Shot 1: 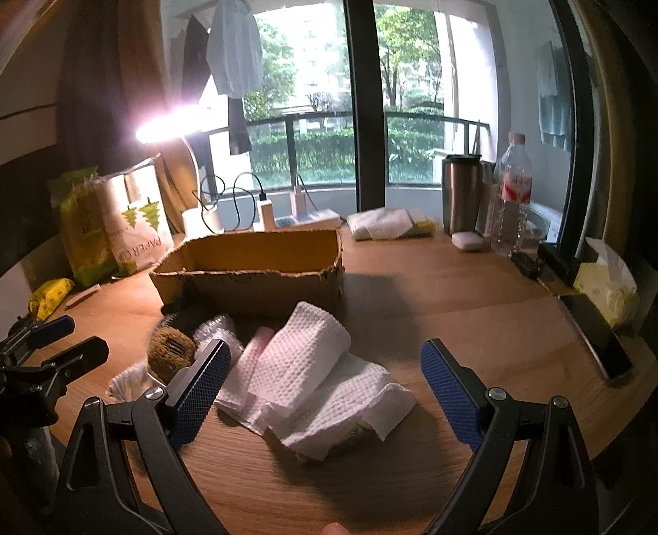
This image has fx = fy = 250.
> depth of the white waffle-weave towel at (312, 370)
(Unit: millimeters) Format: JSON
{"result_mm": 183}
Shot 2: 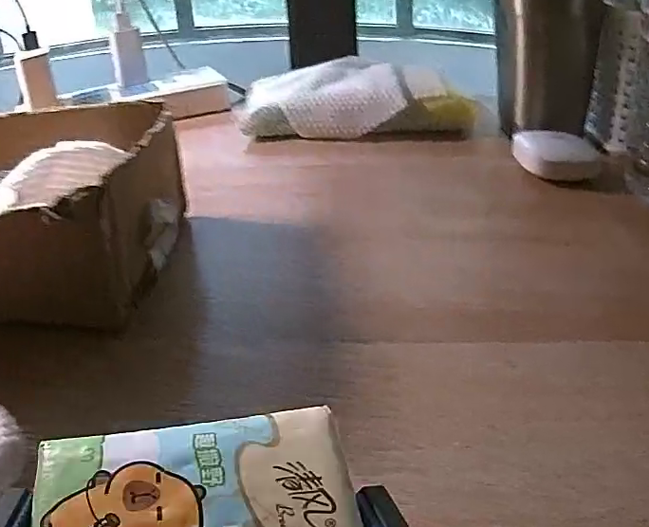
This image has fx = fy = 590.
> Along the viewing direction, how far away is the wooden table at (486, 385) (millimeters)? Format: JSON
{"result_mm": 220}
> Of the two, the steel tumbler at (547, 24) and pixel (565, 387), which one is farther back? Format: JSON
{"result": "steel tumbler at (547, 24)"}
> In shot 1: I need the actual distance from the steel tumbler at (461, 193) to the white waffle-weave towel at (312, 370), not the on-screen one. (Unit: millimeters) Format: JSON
{"result_mm": 436}
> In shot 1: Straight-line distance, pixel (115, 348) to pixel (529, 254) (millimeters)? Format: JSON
{"result_mm": 702}
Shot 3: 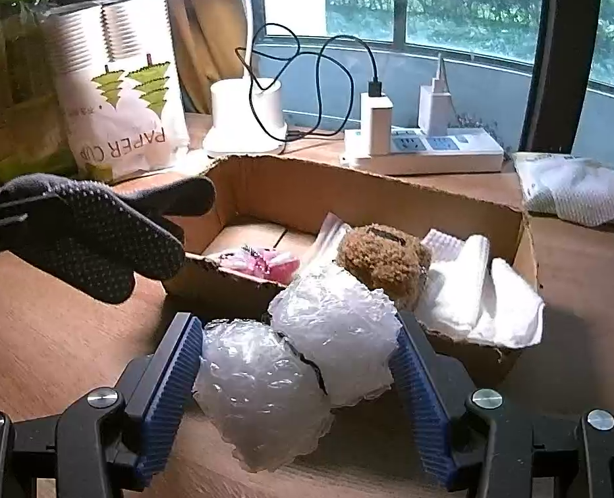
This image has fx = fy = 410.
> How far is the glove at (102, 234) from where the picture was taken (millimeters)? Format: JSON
{"result_mm": 160}
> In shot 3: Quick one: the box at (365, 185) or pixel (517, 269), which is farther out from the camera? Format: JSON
{"result": "box at (365, 185)"}
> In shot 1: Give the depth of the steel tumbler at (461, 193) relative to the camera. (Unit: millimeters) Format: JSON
{"result_mm": 431}
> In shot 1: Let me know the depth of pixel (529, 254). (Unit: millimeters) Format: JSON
{"result_mm": 364}
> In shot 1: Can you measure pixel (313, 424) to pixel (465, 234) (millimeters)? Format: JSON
{"result_mm": 433}
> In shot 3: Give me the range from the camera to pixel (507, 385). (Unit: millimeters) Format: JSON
{"result_mm": 240}
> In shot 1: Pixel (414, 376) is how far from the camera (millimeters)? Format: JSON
{"result_mm": 215}
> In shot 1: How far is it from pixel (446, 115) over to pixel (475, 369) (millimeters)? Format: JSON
{"result_mm": 2255}
